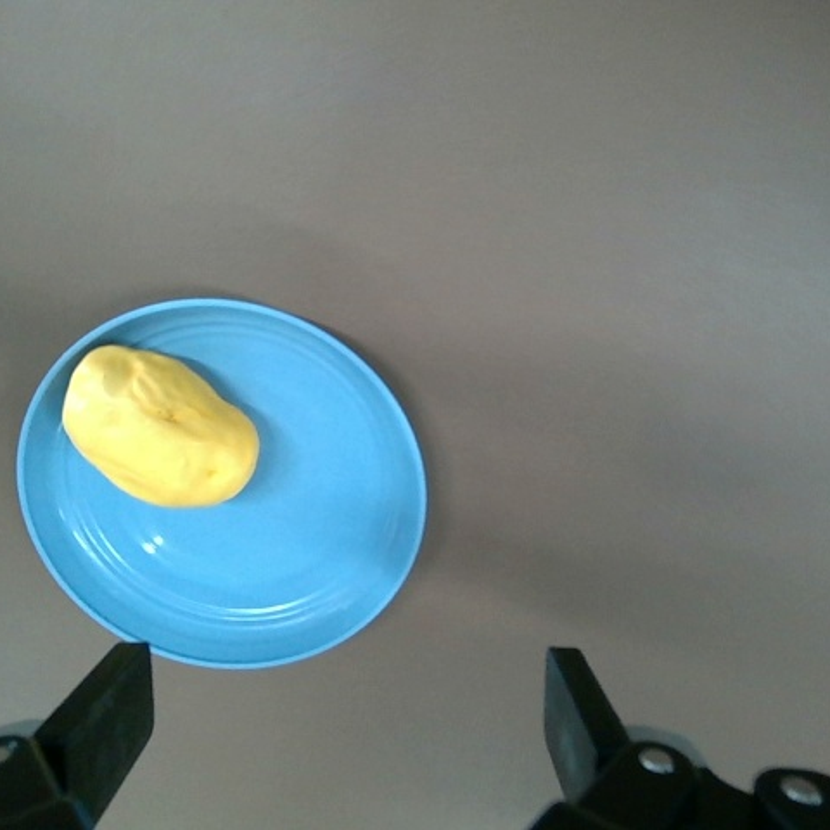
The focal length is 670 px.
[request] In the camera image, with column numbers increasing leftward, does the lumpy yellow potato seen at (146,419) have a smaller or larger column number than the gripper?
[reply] larger
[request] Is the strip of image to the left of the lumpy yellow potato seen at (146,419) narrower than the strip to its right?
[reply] yes
